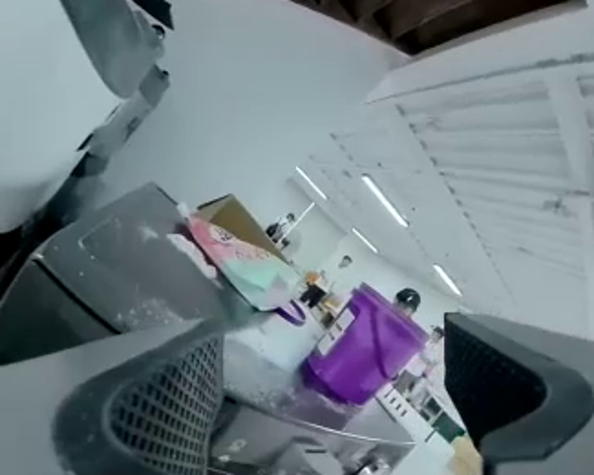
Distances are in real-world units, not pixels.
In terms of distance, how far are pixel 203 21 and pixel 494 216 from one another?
3085mm

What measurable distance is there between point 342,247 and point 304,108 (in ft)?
15.964

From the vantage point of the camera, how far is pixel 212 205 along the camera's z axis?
1106 millimetres

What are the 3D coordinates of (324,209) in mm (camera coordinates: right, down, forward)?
(561, -579, 5703)

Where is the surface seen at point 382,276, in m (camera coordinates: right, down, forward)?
(1.788, 0.868, 5.727)

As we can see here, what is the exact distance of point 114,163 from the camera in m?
1.241

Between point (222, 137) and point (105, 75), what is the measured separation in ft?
3.649

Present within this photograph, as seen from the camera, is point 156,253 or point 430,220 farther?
point 430,220

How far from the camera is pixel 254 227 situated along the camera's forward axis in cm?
114.6

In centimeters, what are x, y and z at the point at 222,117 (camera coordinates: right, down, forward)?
(-40.8, -61.5, 135.6)

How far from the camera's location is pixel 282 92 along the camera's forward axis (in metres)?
1.418

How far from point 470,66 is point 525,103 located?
0.490 meters

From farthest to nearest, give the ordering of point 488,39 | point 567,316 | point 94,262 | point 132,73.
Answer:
point 567,316 > point 488,39 > point 132,73 > point 94,262

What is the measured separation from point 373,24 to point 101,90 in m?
1.728

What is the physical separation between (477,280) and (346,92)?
13.191ft

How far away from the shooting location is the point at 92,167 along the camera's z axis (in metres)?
0.983

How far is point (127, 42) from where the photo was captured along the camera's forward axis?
0.331 meters

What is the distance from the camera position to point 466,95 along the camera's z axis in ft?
5.161

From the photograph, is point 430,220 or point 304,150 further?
point 430,220

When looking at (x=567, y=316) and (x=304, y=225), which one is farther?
(x=304, y=225)

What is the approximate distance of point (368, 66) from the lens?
1533mm

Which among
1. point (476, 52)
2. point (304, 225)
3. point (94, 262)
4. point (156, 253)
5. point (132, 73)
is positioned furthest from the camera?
point (304, 225)

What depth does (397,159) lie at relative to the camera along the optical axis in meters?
2.978
